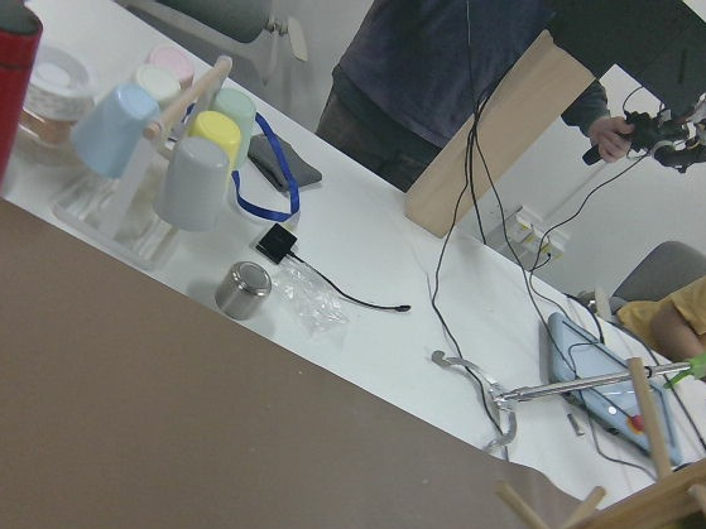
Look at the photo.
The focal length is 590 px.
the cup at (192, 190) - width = 6.8cm.
